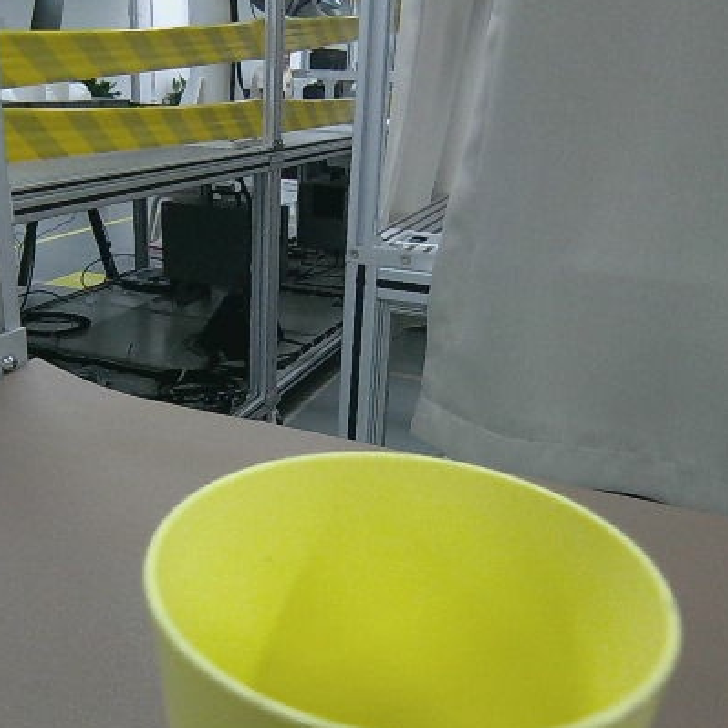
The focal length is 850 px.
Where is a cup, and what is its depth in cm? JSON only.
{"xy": [415, 679], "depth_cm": 16.9}
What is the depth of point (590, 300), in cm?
86.5
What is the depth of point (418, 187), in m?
1.184
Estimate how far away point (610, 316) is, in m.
0.864
